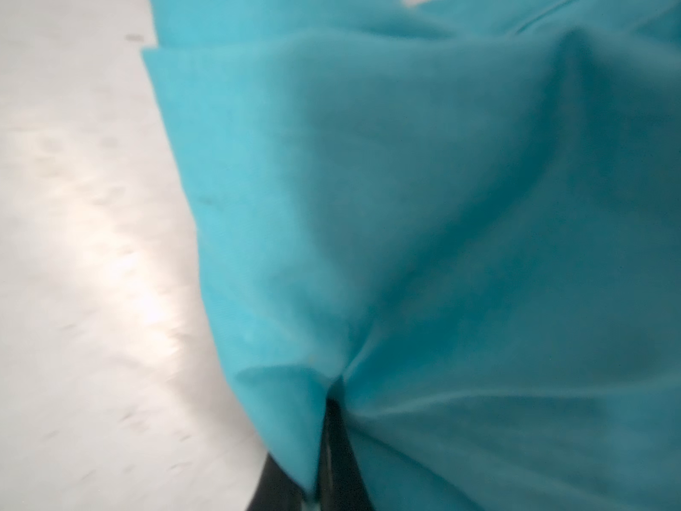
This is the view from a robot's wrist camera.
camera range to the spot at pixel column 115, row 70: 0.065m
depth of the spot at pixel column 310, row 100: 0.071m
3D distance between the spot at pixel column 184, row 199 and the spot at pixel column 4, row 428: 0.086m
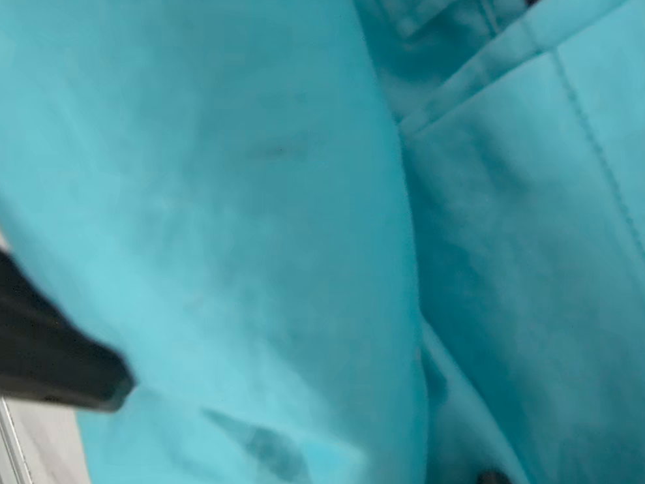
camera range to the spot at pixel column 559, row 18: 0.070m
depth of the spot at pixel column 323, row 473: 0.074m
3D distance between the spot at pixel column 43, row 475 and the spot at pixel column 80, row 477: 0.041m
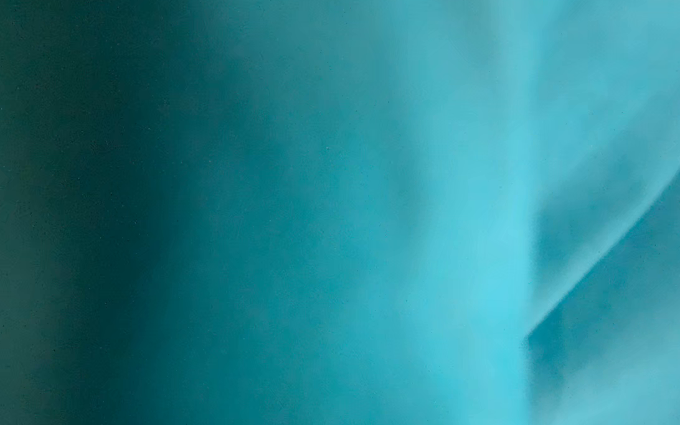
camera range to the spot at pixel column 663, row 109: 0.087m
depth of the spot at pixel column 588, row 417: 0.088m
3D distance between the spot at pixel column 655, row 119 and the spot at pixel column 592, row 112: 0.012m
